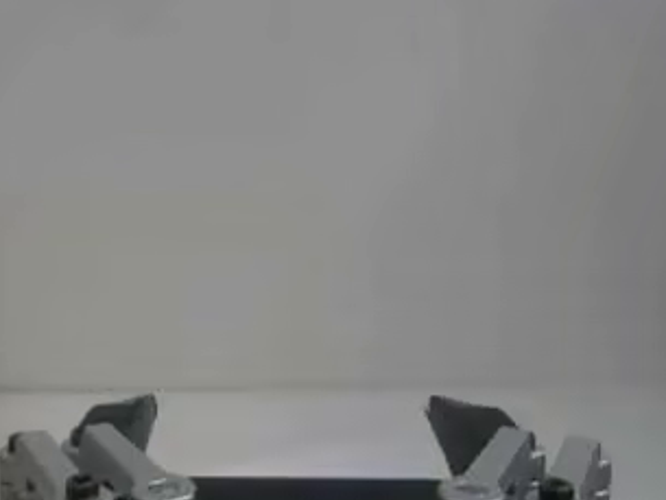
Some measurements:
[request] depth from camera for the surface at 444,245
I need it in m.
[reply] Roughly 0.613 meters.
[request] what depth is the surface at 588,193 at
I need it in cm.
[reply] That's 60.7 centimeters.
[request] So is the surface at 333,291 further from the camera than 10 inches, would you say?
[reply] Yep.
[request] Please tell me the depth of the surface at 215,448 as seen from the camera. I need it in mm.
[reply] 519 millimeters or so.
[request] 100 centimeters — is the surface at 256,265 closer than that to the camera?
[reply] Yep.
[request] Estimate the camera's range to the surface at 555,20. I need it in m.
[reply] About 0.582 meters from the camera.
